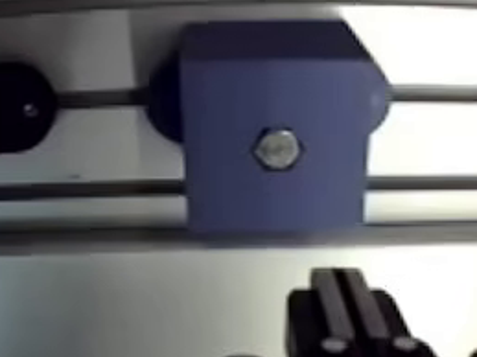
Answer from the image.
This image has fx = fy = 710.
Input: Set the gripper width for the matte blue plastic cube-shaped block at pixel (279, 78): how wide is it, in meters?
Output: 0.077
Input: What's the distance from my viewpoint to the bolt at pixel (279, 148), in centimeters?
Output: 27.9
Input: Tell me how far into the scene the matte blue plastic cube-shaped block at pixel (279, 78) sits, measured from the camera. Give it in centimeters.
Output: 26.6
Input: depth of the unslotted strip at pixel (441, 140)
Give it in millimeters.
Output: 350
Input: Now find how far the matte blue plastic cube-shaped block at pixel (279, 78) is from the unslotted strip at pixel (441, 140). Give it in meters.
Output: 0.126
